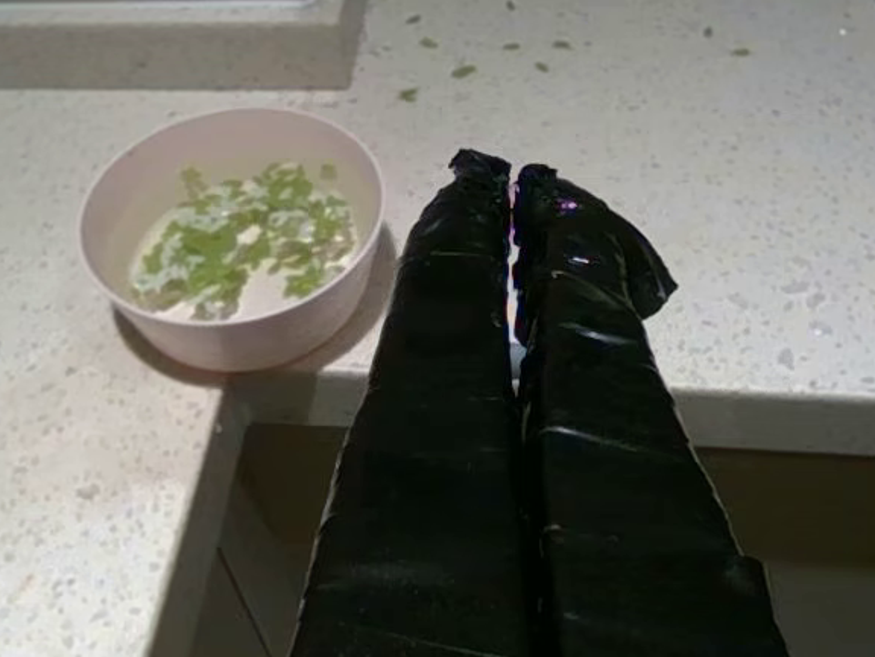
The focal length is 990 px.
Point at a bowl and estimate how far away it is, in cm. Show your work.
Position in the image: (233, 140)
Edges: (81, 240), (375, 240)
Size in the image = 375 - 81 = 294 px
Actual size ~ 11.5 cm
Distance = focal length * actual size / size in the image = 990 * 11.5 / 294 = 38.7 cm
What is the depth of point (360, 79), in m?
0.51
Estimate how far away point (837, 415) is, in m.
0.37
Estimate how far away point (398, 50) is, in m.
0.52
